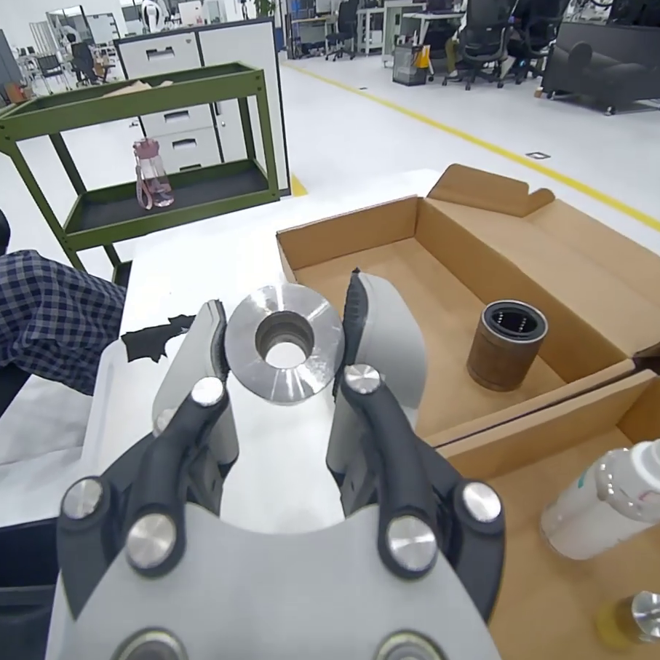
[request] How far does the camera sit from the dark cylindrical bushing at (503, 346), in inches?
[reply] 11.2 in
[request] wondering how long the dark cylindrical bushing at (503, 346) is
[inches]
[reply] 3.3 in
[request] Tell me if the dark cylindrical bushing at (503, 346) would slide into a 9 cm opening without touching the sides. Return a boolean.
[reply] true
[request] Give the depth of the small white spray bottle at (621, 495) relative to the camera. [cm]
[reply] 16.3 cm
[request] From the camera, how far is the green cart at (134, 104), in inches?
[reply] 31.4 in
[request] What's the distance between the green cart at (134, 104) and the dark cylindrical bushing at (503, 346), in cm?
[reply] 90.5 cm
